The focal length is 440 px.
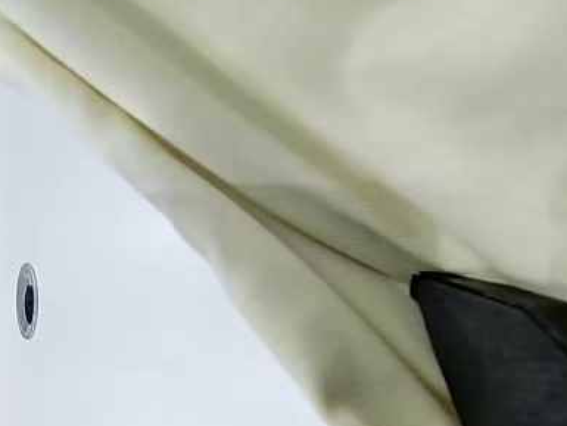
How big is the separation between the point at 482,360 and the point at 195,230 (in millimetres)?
68

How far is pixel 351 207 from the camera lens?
0.313ft

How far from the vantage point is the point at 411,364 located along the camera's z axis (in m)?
0.082

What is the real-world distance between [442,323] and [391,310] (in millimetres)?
10

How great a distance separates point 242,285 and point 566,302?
0.193ft

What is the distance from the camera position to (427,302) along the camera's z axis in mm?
81

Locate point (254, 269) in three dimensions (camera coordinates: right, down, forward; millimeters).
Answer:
(-7, 13, 99)

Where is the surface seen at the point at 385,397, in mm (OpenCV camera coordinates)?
(19, 34, 82)

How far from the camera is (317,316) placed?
8.9 cm

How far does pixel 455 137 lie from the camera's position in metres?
0.090

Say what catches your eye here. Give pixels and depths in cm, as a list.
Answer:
- folded hem [321, 289]: 9.1 cm

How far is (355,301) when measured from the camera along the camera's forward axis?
0.089 meters

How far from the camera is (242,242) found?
9.9cm

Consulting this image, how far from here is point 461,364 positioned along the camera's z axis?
7.4 cm
